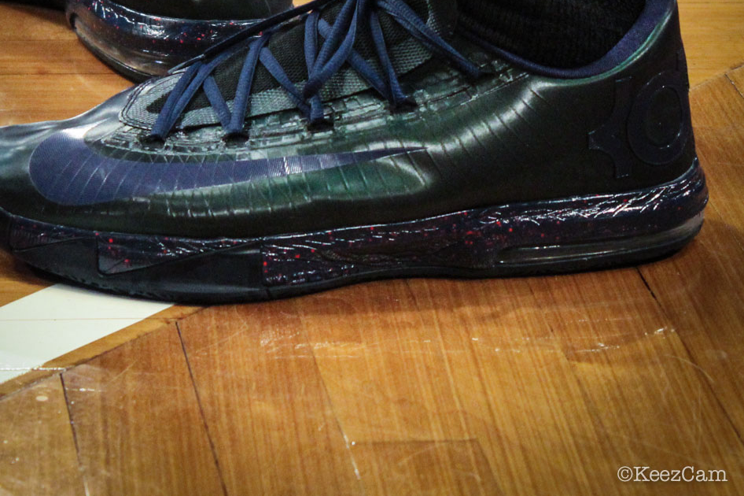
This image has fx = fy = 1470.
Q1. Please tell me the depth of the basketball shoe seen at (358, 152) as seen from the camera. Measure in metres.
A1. 0.637 m

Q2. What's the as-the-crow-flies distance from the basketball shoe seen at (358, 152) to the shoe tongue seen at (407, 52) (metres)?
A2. 0.049 m

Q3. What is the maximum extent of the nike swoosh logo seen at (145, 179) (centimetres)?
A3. 16.9 cm

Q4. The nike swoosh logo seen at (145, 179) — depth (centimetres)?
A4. 64.2 cm

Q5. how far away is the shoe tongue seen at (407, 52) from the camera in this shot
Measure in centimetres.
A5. 64.0 cm

